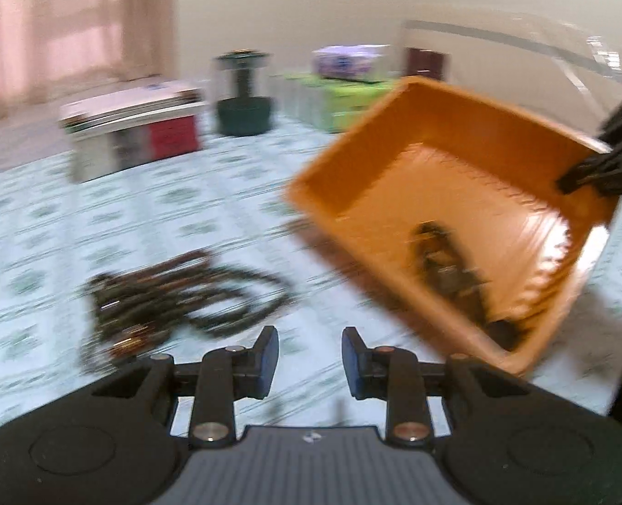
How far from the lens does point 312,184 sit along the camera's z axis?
33.0 centimetres

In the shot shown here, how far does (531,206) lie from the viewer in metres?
0.267

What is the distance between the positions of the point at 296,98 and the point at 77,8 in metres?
1.701

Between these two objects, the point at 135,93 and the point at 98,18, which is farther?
the point at 98,18

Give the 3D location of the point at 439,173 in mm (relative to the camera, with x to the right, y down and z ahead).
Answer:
(133, -82, 331)

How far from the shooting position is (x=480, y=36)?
1.212 meters

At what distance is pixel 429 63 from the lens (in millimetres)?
686

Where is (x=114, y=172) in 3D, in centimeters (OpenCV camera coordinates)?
(-30.9, -12.5, 46.5)

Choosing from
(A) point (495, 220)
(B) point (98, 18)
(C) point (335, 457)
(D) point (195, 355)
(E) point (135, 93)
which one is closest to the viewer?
(C) point (335, 457)

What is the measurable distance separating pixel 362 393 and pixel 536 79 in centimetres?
153.4

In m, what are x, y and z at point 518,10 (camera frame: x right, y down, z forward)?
(0.915, -1.070, 1.015)

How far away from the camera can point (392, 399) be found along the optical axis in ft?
0.236

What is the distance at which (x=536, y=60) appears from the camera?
1.028 metres

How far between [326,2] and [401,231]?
1477mm

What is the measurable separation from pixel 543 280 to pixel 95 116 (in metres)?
0.575

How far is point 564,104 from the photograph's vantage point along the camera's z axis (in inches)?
38.77

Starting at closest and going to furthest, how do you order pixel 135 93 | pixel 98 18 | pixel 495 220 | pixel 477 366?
pixel 477 366, pixel 495 220, pixel 135 93, pixel 98 18

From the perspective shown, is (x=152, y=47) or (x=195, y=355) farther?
(x=152, y=47)

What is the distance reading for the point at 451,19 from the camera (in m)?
1.305

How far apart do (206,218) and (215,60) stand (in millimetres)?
364

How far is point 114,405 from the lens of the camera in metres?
0.062

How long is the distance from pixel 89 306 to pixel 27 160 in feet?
1.871

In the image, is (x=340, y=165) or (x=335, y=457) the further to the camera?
(x=340, y=165)
